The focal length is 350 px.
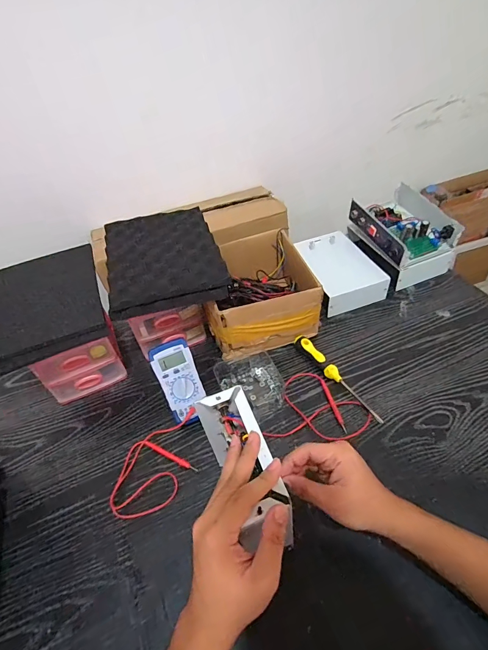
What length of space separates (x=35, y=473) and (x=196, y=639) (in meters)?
0.40

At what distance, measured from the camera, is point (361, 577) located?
1.459 ft

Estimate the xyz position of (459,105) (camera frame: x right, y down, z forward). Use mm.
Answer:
(804, -820, 1304)

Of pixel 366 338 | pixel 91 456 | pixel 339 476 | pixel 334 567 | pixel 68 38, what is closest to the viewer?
pixel 339 476

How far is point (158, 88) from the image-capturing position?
1.28 metres

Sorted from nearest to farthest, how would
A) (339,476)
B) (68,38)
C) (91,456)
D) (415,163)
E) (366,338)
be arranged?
(339,476) < (91,456) < (366,338) < (68,38) < (415,163)

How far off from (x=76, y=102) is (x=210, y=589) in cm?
149.8

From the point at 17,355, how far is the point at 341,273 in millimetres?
628

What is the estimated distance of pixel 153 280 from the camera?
590 millimetres

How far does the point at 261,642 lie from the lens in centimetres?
40.3

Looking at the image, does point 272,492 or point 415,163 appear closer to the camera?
point 272,492

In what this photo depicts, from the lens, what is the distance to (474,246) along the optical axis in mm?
1611

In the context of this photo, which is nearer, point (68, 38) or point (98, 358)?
point (98, 358)

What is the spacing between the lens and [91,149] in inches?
52.69

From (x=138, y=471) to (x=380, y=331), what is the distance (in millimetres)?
521

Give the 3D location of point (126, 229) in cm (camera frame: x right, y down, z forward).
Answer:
(-23.2, -18.8, 68.8)

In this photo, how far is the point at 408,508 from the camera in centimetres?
38.1

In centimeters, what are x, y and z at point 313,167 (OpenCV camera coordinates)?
(28.6, -64.4, 143.0)

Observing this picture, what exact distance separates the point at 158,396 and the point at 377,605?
1.440 feet

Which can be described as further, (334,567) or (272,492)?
(334,567)

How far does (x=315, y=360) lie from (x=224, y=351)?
0.571 feet

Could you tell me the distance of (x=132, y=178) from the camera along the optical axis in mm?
1463

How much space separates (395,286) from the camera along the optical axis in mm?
768
